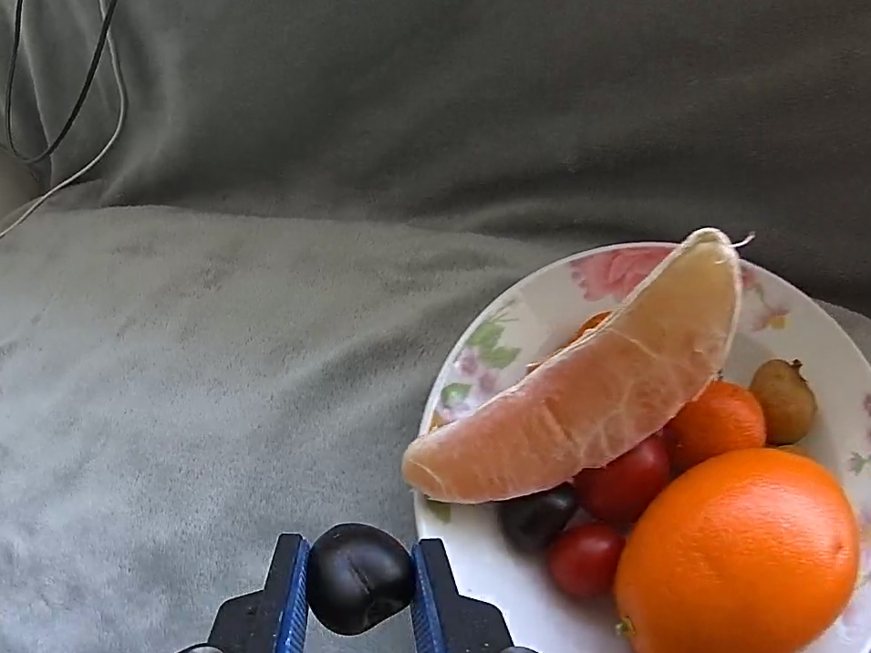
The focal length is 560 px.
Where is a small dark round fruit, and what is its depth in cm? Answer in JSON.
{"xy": [358, 580], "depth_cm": 10.7}
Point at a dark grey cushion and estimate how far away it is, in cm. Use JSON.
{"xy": [487, 74], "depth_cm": 20.3}
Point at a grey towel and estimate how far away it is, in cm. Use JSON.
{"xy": [95, 474], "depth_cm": 24.4}
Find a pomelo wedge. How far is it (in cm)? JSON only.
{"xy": [578, 402], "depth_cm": 14.2}
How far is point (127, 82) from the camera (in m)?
0.28
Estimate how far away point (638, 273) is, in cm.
19.0
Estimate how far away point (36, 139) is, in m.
0.36
